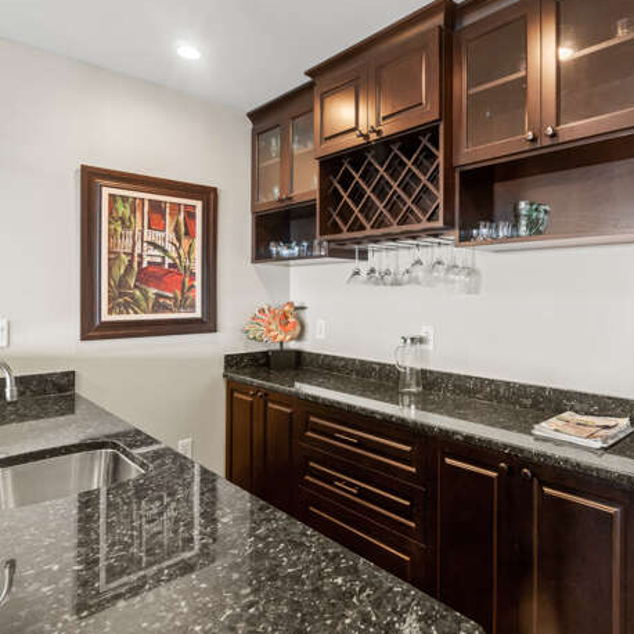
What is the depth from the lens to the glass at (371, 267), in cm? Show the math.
Opposite edges: (372, 244), (372, 285)
True size parallel to the image plane ≈ 18.0 cm
Apparent size = 285 - 244 = 41 px
Focal length ≈ 440 px
Distance from the camera = focal length * true size / apparent size = 440 * 18.0 / 41 = 193.2 cm
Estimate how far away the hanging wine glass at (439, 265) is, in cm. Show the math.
Opposite edges: (439, 240), (437, 284)
True size parallel to the image plane ≈ 18.1 cm
Apparent size = sqrt((439 - 437)^2 + (284 - 240)^2) = 44 px
Distance from the camera = focal length * true size / apparent size = 440 * 18.1 / 44 = 181.0 cm
